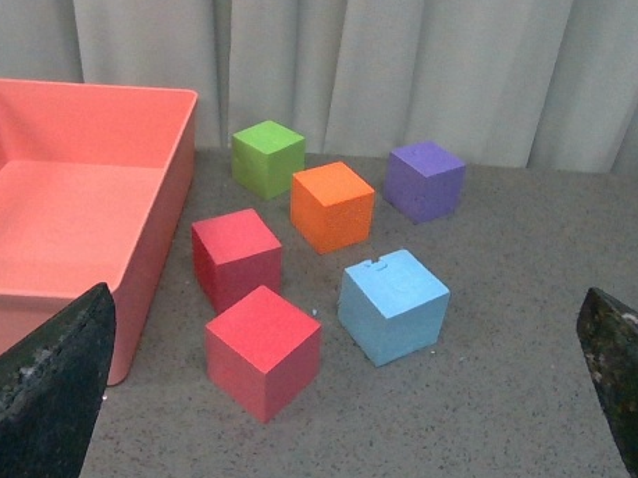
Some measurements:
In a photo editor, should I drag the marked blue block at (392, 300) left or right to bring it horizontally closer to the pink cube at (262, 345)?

left

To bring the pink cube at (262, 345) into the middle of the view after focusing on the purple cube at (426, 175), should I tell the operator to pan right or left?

left

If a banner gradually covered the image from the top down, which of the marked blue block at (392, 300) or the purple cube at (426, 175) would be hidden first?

the purple cube

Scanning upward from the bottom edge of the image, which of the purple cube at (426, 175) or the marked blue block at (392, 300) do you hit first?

the marked blue block

